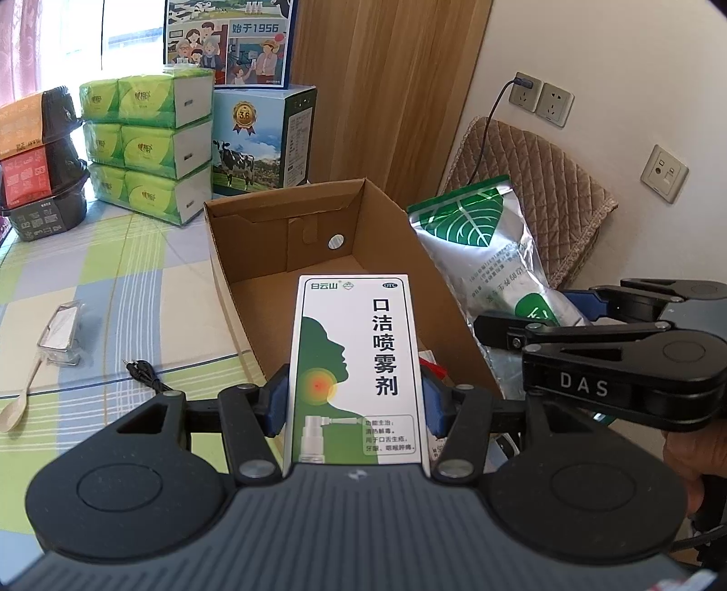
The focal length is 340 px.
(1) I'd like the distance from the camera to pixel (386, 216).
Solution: Roughly 0.407 m from the viewpoint.
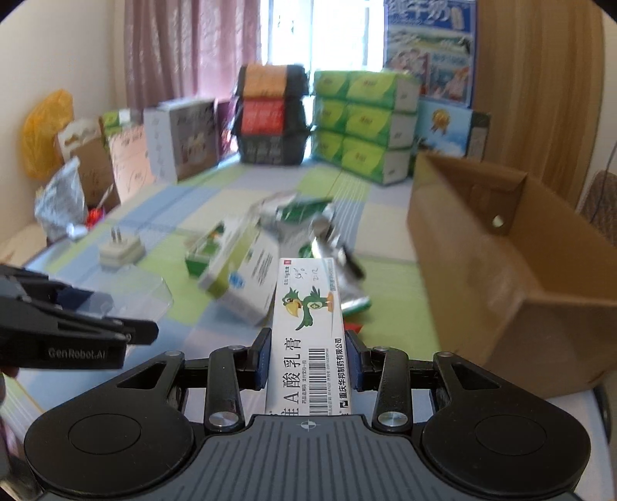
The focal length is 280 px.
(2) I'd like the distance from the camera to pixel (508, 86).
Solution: Roughly 0.513 m from the viewpoint.
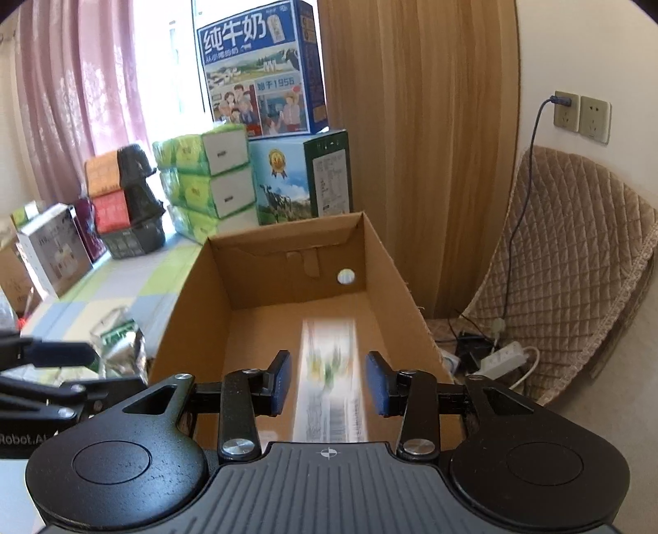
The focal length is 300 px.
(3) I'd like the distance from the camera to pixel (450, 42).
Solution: Roughly 0.496 m from the viewpoint.
